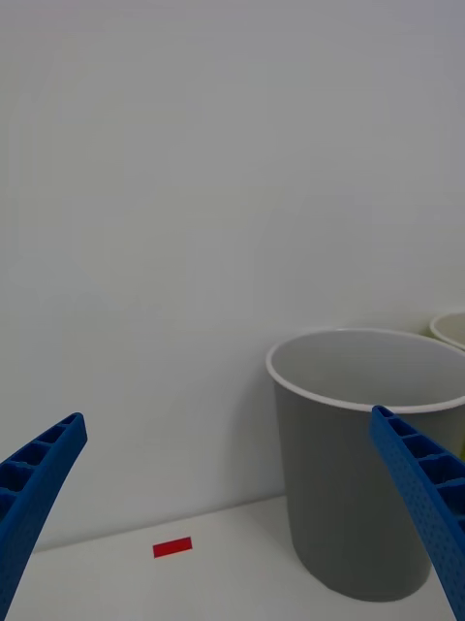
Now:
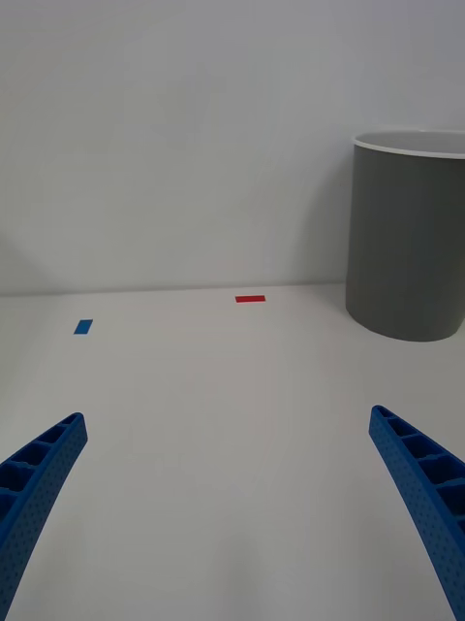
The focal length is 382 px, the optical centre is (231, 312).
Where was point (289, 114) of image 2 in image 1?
[192, 331]
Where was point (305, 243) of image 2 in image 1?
[232, 459]
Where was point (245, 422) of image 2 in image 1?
out of view
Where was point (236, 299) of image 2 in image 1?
[154, 550]
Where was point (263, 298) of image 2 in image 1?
[189, 543]
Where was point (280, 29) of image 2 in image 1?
[170, 253]
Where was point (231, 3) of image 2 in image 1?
[111, 234]
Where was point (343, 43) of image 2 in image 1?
[240, 260]
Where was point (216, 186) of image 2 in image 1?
[115, 416]
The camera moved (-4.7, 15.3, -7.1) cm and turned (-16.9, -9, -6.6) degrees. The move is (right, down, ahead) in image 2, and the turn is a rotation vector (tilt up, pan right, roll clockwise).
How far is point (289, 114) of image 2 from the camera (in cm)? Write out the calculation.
In image 1: (192, 331)
Lens distortion: small
Corrected for the turn = (192, 331) rotated by (16.9, 9, 6.6) degrees = (257, 215)
Disparity in y = 215 - 114 = 101 px
Pixels from centre = 215 - 312 = -97 px
Depth = (focal length · move down - pixels from centre · move ahead) / disparity = (382 · 15.3 - (-97) · (-7.1)) / 101 = (5844.6 - 688.7) / 101 = 5155.9 / 101 = 51.0 cm
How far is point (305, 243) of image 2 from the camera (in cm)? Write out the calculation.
In image 1: (232, 459)
Lens distortion: small
Corrected for the turn = (232, 459) rotated by (16.9, 9, 6.6) degrees = (281, 343)
Disparity in y = 343 - 243 = 100 px
Pixels from centre = 343 - 312 = 31 px
Depth = (focal length · move down - pixels from centre · move ahead) / disparity = (382 · 15.3 - 31 · (-7.1)) / 100 = (5844.6 - (-220.1)) / 100 = 6064.7 / 100 = 60.6 cm
